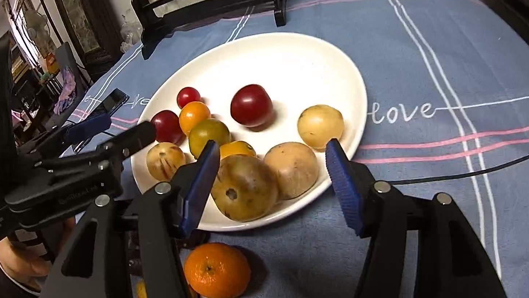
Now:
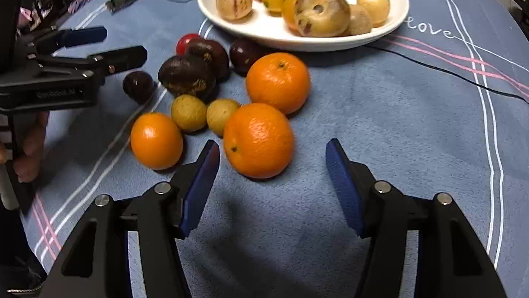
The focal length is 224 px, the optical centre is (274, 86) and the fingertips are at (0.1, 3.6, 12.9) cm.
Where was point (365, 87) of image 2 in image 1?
[319, 247]
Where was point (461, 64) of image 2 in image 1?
[448, 153]
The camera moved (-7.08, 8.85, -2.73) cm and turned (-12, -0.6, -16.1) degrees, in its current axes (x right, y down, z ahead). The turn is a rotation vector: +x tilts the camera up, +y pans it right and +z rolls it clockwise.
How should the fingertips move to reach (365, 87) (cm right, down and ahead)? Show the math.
Same point in image 1: (319, 247)
Lens distortion: too large to triangulate
Depth ~ 17.4 cm
Right of the camera ~ 7.6 cm
Down from the camera ~ 0.0 cm
From the fingertips = (right, down, depth) - fingertips = (7.6, 0.0, 17.4) - (0.1, 3.6, 12.9) = (7.5, -3.6, 4.5) cm
Between the fingers? no
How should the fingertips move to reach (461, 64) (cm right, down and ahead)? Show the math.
Same point in image 1: (448, 153)
Lens distortion: too large to triangulate
Depth ~ 17.7 cm
Right of the camera ~ 20.2 cm
Down from the camera ~ -2.4 cm
From the fingertips = (right, down, depth) - fingertips = (20.2, -2.4, 17.7) - (0.1, 3.6, 12.9) = (20.1, -6.0, 4.8) cm
Between the fingers? no
